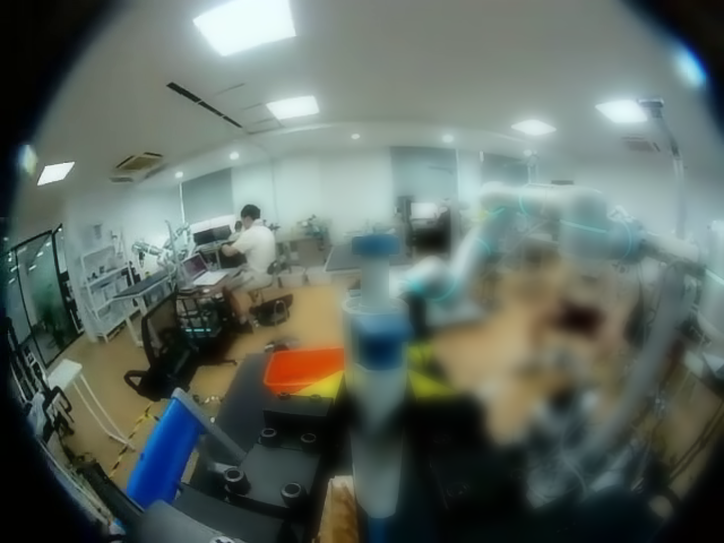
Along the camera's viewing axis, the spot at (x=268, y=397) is 60 cm out.
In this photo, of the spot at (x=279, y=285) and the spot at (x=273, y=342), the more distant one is the spot at (x=279, y=285).
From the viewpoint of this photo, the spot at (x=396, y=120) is 321 cm away.
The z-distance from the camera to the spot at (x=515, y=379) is 152 cm.
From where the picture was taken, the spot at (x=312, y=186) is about 480 cm away.
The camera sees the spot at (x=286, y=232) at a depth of 455 cm.
